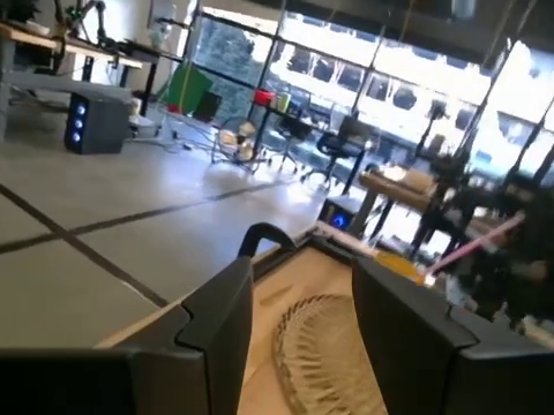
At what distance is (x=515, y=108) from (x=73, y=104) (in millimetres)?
4281

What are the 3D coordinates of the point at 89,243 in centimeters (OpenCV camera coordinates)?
(-105.9, 20.5, 208.5)

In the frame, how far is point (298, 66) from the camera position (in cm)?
470.2

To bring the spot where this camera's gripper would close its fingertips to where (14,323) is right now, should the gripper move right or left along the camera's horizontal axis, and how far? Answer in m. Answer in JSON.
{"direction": "left", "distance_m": 1.020}

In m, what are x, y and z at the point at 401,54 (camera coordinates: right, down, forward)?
(1.403, -1.730, 4.243)

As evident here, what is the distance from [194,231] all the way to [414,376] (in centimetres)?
268.2

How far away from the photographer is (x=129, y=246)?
7.239 ft

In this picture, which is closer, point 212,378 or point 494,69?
point 212,378

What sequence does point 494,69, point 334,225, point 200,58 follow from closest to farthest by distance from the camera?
point 334,225 → point 494,69 → point 200,58

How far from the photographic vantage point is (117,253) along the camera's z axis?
209.4 cm

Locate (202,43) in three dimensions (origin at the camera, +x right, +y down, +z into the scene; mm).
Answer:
(-1024, -2262, 5127)

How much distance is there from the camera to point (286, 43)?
4.725 metres

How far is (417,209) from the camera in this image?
1934mm

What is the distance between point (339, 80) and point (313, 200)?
58.61 inches

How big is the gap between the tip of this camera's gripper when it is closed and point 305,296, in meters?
0.534

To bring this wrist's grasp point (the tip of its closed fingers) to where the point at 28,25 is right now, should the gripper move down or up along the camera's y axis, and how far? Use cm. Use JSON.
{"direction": "up", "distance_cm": 143.6}

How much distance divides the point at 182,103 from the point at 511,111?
13.088ft

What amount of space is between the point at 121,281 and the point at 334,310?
154.6 cm

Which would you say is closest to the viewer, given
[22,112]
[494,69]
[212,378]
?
[212,378]

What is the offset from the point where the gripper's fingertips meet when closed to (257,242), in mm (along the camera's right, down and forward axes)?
(-47, 51, 642)

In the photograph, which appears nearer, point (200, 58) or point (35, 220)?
point (35, 220)

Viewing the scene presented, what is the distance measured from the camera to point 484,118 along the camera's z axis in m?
3.891

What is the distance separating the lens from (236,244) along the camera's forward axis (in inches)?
106.20

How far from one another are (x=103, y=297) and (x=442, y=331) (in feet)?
6.189

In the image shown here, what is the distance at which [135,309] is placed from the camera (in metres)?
1.715

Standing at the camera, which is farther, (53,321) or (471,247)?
(53,321)

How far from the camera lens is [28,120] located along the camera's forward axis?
143.94 inches
